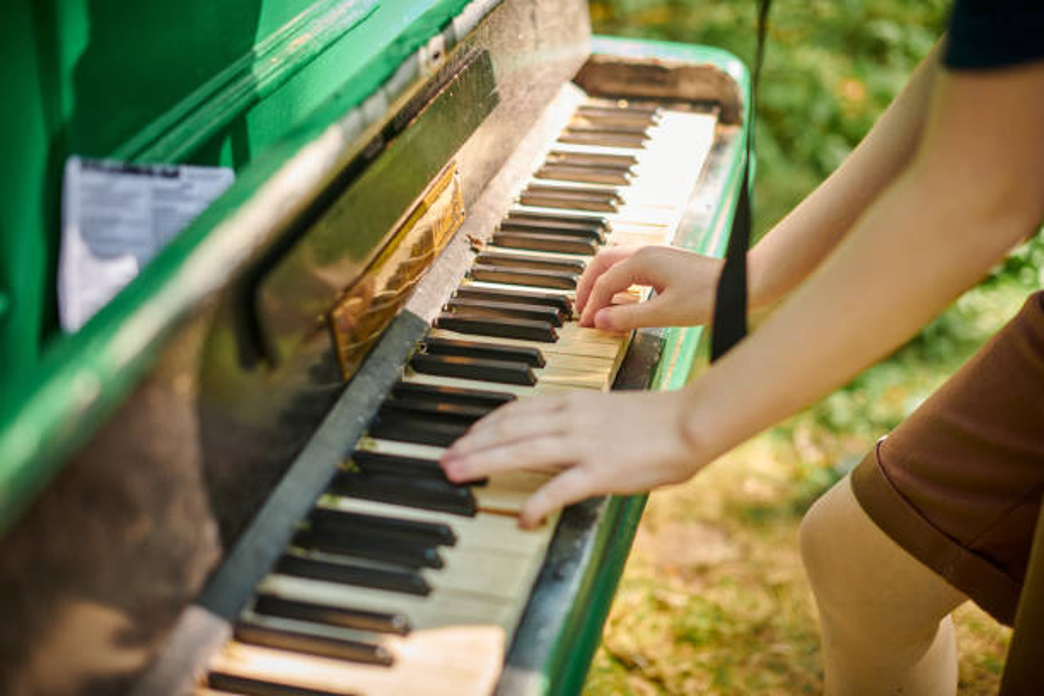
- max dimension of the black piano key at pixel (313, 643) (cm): 9
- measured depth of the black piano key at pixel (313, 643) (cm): 83
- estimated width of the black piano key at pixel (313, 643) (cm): 1
